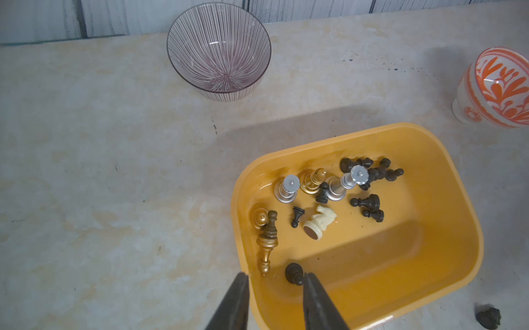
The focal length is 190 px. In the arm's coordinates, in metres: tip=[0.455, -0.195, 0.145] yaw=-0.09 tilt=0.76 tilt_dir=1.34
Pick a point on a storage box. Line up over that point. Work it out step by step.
Storage box: at (414, 257)
Spot straight below the gripper: (254, 250)
Gap right in the image ~ 0.201 m
Gap up in the image ~ -0.011 m
Image right, in the arm's axes = (cos(yaw), sin(yaw)) = (cos(-0.09), sin(-0.09)) = (0.996, -0.090)
Image up, in the arm's axes = (-sin(yaw), cos(yaw)) = (0.090, 0.996)
Move = gap right * image right + gap up * image up = 0.201 * (0.996, -0.090) + (-0.011) * (0.090, 0.996) = (0.199, -0.029) m
Target = tip + move = (0.455, -0.195) + (0.199, -0.029) = (0.654, -0.224) m
Length of the move = sqrt(0.199**2 + (-0.029)**2) = 0.201 m
Already lined up (within 0.02 m)? 0.201 >= 0.02, so no
